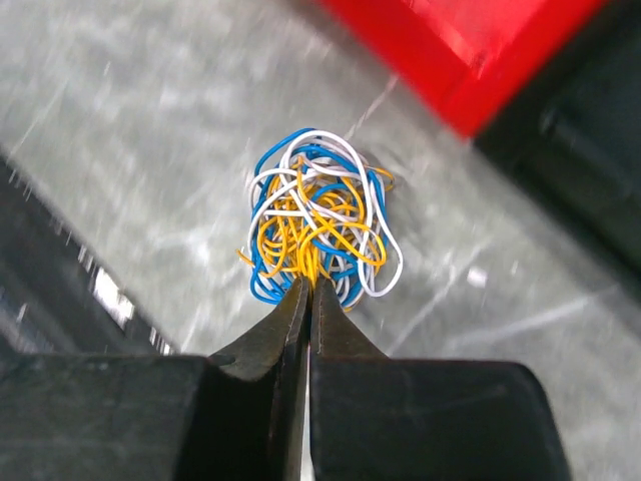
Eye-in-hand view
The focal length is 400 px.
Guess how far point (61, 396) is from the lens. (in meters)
0.032 meters
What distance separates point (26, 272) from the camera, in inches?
8.9 inches
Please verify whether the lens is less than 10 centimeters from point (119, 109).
No
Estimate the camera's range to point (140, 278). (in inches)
8.2 inches
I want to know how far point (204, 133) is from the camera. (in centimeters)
19.6 centimeters
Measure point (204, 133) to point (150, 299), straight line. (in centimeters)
9.2 centimeters
